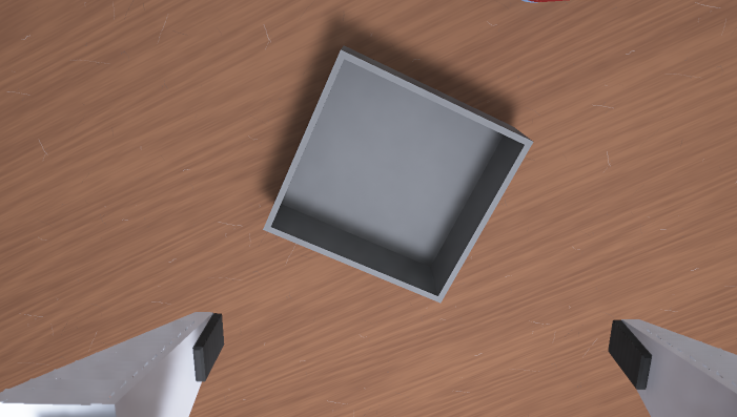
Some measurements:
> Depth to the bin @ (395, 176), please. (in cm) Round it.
It's 47 centimetres away.
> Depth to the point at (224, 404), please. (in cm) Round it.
It's 55 centimetres away.
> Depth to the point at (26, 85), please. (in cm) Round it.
It's 44 centimetres away.
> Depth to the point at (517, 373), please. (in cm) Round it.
It's 54 centimetres away.
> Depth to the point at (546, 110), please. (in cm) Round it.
It's 45 centimetres away.
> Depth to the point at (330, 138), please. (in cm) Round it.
It's 45 centimetres away.
